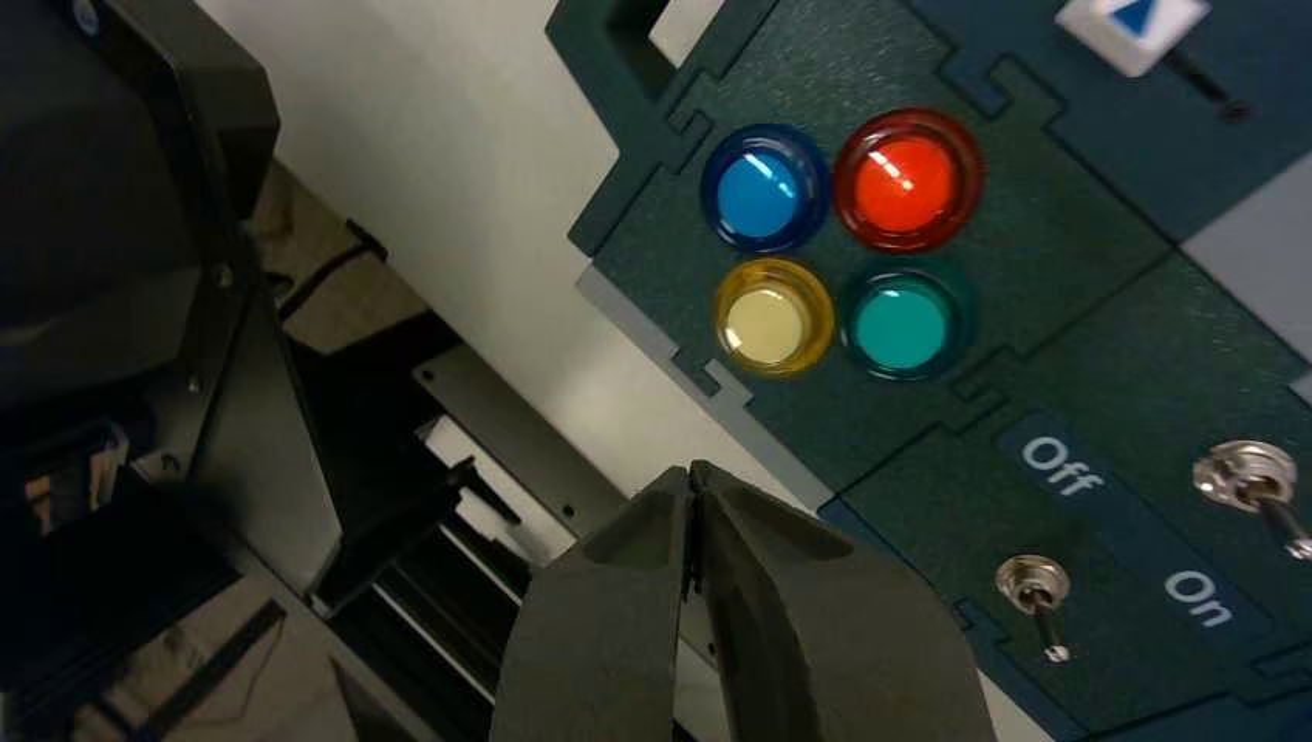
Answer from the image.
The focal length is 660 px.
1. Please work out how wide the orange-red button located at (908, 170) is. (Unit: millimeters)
32 millimetres
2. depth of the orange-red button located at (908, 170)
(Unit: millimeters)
148 millimetres
